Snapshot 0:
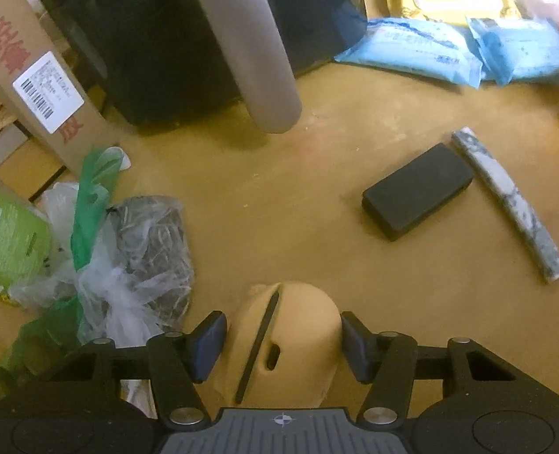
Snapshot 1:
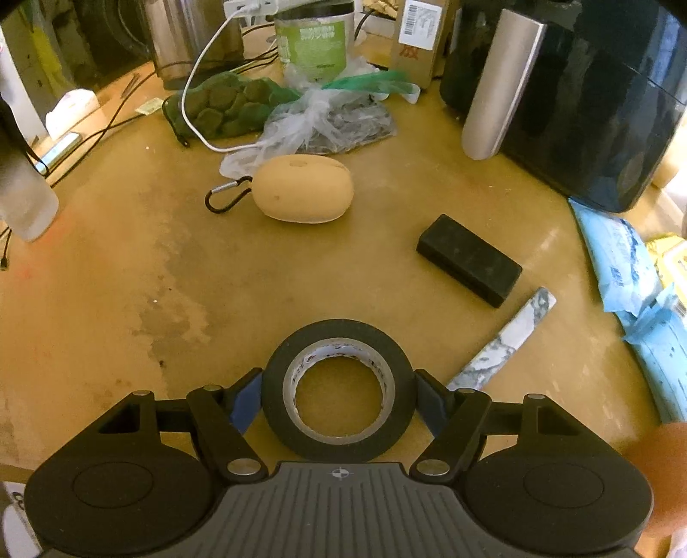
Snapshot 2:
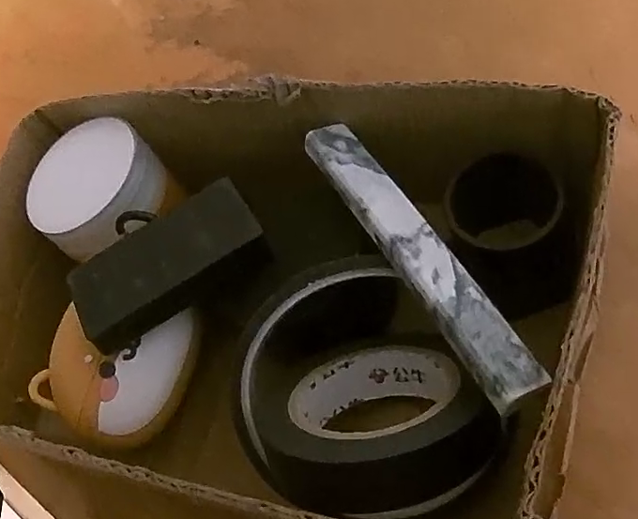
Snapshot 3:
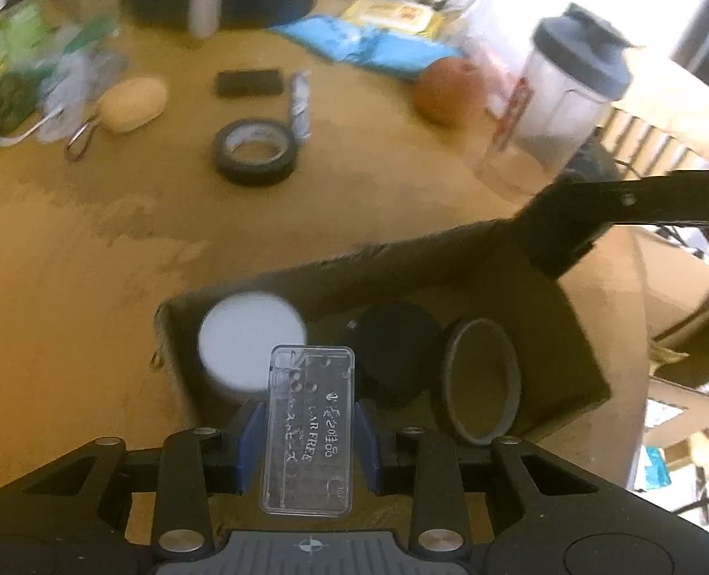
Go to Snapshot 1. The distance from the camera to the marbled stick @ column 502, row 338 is 17.0 cm.
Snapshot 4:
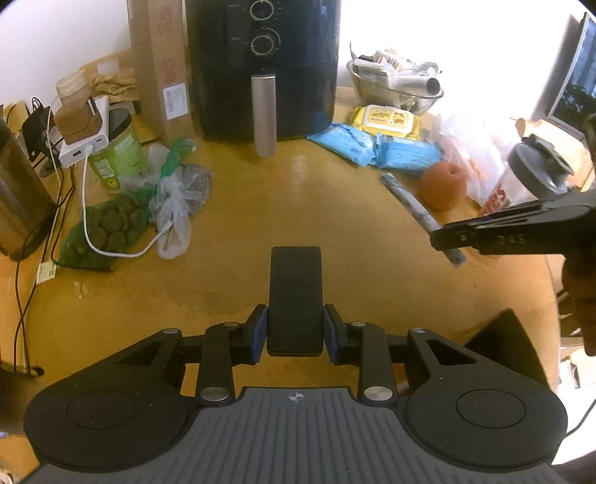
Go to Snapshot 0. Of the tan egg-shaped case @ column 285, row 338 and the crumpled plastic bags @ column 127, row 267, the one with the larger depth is the crumpled plastic bags.
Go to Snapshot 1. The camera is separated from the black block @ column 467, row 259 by 19.1 cm.
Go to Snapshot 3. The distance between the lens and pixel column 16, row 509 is 5.1 cm.
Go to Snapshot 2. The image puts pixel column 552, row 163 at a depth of 22.3 cm.
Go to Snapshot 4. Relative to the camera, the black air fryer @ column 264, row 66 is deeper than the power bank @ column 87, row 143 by 7.1 cm.
